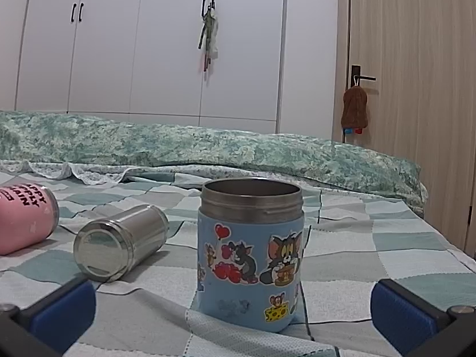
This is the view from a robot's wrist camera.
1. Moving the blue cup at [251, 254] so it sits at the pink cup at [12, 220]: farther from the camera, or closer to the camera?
farther
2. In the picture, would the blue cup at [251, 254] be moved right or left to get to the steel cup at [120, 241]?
left
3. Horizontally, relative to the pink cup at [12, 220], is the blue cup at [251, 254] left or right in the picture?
right
